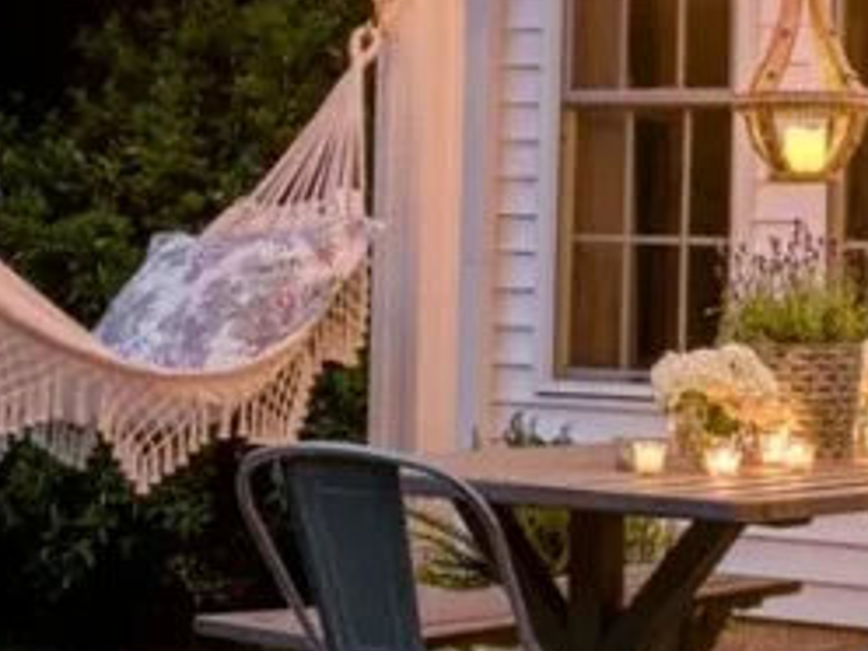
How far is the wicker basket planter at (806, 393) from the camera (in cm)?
655.1
